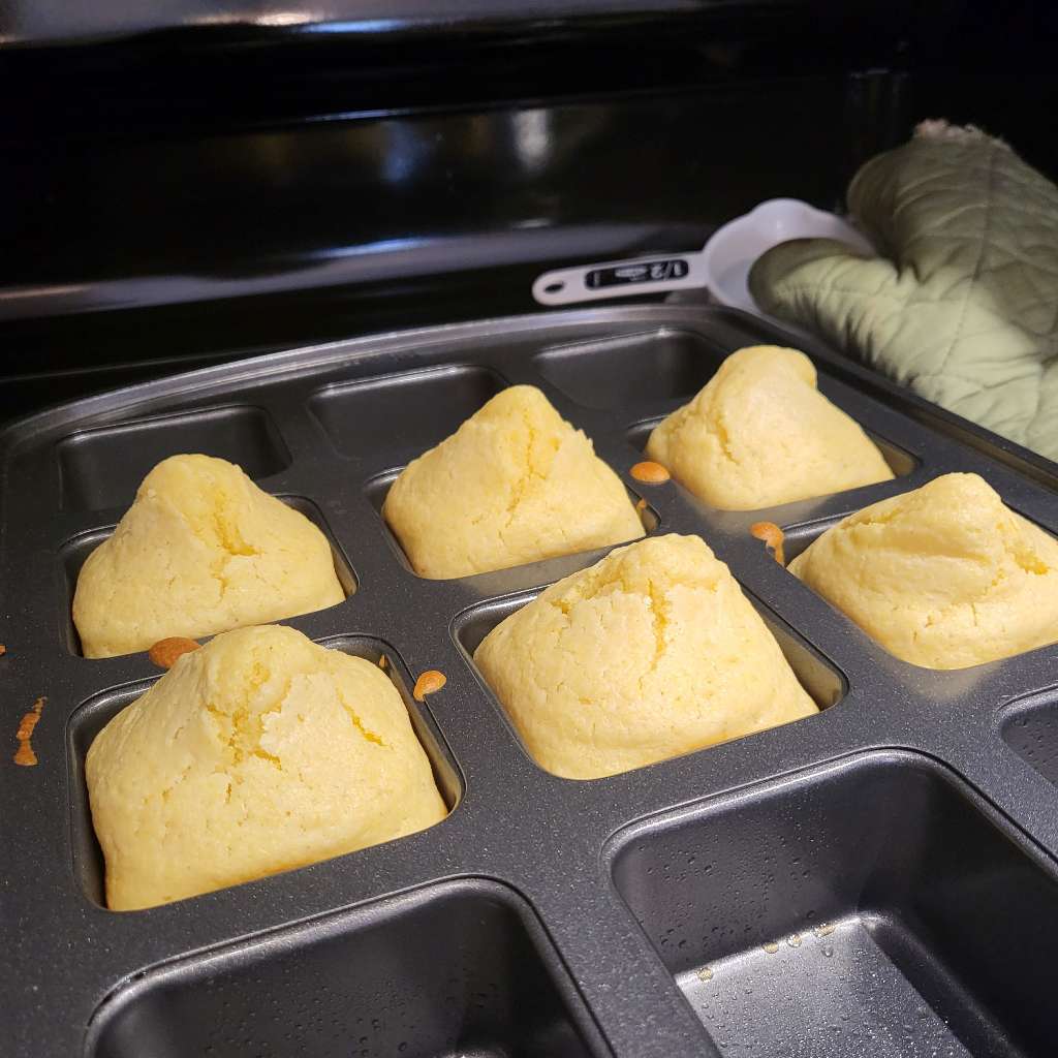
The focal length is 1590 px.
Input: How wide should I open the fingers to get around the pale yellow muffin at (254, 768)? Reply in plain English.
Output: 0.061 meters
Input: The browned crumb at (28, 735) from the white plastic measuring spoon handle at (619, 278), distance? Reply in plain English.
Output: It's about 0.245 meters.
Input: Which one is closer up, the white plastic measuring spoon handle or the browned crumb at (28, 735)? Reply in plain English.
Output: That would be the browned crumb.
